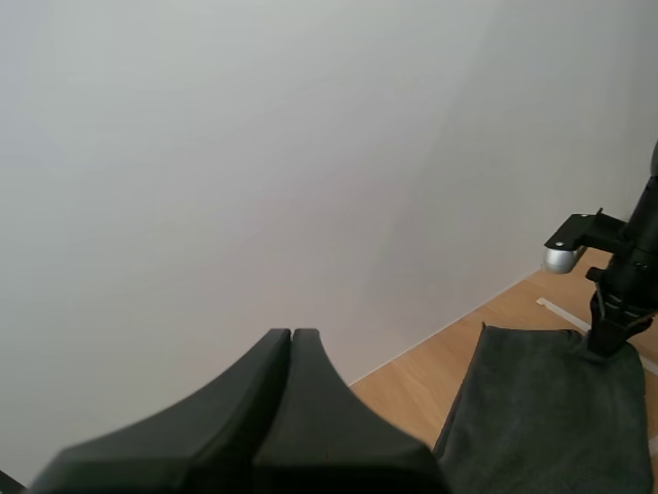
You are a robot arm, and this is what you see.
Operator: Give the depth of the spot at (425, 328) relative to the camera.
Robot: 64.9 cm
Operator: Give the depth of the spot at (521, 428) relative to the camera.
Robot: 44.6 cm
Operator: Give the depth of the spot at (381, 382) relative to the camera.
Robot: 62.1 cm
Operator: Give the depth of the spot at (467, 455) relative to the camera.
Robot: 45.3 cm
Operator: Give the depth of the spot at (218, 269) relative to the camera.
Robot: 52.6 cm
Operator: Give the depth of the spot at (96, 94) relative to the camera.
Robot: 42.0 cm
